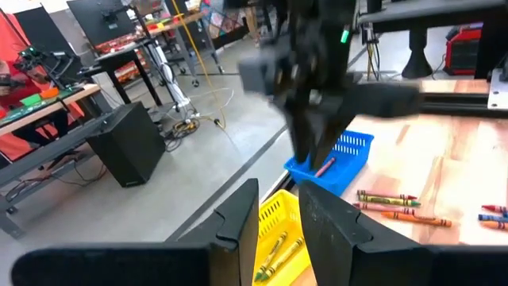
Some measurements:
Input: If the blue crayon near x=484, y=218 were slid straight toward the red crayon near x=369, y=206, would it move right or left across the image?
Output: left
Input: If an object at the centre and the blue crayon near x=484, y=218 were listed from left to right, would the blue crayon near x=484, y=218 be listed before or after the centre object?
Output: after
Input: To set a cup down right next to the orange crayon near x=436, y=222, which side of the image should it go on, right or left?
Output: right
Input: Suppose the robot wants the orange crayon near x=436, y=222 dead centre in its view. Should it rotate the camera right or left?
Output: right
